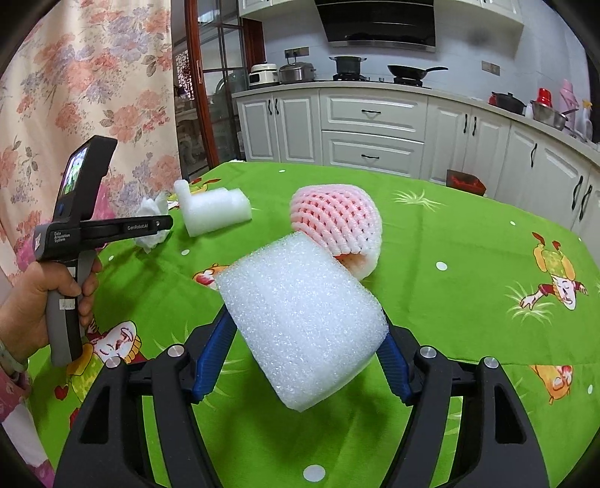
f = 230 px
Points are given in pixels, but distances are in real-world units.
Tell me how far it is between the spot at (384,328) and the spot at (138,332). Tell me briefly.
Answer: ~19.9 cm
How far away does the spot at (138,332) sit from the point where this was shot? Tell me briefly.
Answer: Maybe 16.0 cm.
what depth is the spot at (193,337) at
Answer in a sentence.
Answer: It's roughly 8.0 cm from the lens.
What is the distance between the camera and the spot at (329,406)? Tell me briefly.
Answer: Close to 11.4 cm.
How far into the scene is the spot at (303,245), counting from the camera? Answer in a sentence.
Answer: Its depth is about 11.1 cm.
